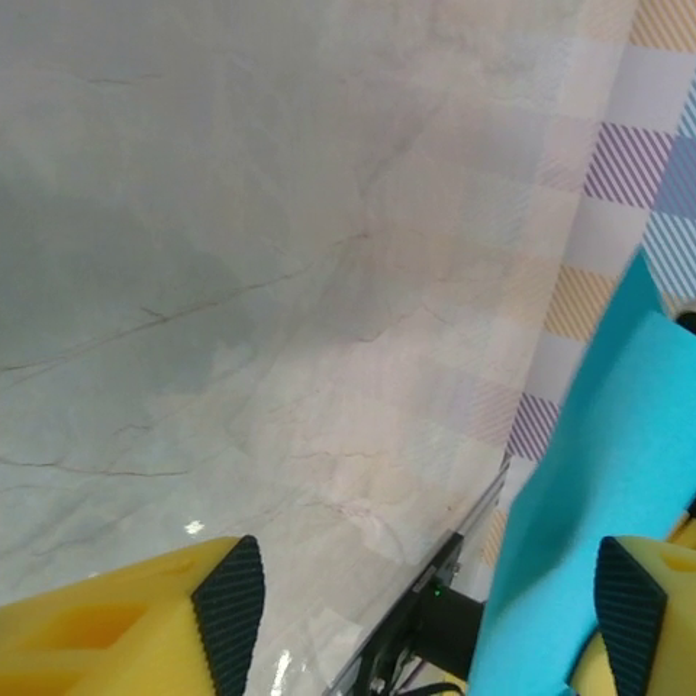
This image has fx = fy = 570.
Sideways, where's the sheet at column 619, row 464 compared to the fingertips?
The sideways correction needed to align the end effector with the sheet at column 619, row 464 is 1.6 in right.
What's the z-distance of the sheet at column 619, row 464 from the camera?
Measured from the camera, the sheet at column 619, row 464 is 4.7 in away.
